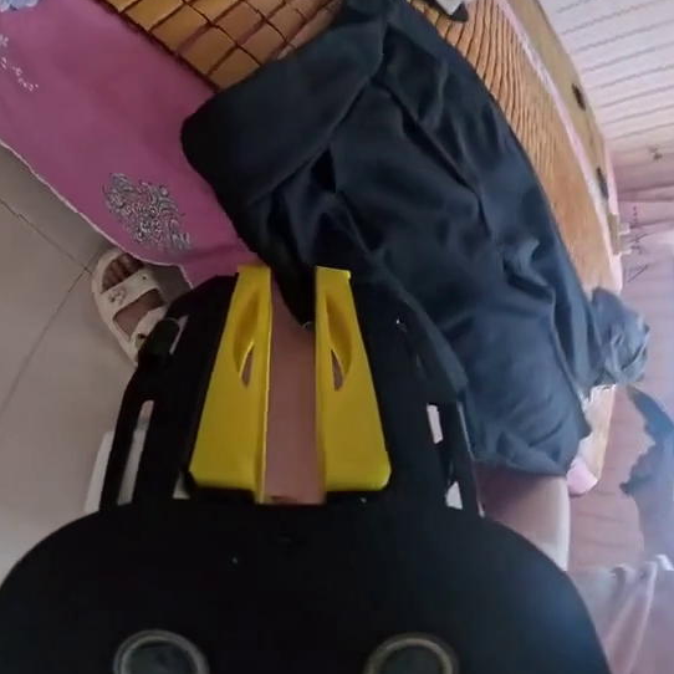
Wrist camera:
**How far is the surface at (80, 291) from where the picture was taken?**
Roughly 57.8 centimeters

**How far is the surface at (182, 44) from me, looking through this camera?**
Roughly 16.3 centimeters

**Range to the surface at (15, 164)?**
Roughly 44.4 centimeters

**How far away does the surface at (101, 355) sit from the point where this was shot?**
Roughly 62.0 centimeters

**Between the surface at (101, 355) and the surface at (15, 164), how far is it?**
Roughly 43.6 centimeters

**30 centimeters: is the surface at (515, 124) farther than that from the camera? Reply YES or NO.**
YES

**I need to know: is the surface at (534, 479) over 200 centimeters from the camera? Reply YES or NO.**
NO

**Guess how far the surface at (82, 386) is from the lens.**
Roughly 59.8 centimeters

